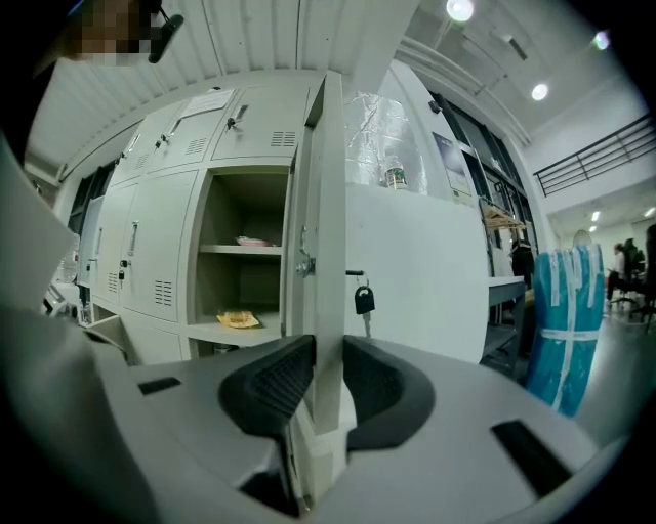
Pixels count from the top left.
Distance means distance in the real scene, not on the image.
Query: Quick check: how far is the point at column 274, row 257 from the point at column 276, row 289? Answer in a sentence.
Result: The vector from the point at column 274, row 257 to the point at column 276, row 289 has a length of 0.313 metres.
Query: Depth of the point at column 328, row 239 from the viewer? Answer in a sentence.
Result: The point at column 328, row 239 has a depth from the camera of 0.112 metres.
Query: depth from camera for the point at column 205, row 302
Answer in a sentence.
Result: The range from the camera to the point at column 205, row 302 is 0.369 metres.
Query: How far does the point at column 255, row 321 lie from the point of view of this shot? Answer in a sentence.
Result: The range from the camera to the point at column 255, row 321 is 0.351 metres.
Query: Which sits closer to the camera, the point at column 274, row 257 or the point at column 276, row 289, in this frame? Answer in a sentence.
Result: Of the point at column 274, row 257 and the point at column 276, row 289, the shallower in depth is the point at column 274, row 257.
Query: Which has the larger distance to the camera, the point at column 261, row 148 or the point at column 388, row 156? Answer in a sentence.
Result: Out of the point at column 261, row 148 and the point at column 388, row 156, the one further from the camera is the point at column 388, row 156.
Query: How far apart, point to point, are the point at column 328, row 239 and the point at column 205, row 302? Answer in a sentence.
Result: The straight-line distance between the point at column 328, row 239 and the point at column 205, row 302 is 0.459 metres.
